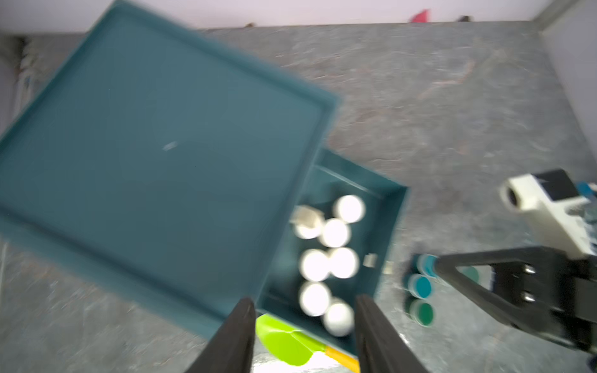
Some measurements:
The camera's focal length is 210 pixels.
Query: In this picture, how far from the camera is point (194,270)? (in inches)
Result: 5.4
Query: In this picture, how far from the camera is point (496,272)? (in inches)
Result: 7.1
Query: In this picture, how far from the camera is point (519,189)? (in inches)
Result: 7.9
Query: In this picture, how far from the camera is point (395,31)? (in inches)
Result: 19.1
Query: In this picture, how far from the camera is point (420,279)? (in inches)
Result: 13.2
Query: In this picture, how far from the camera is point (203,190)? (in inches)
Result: 5.9
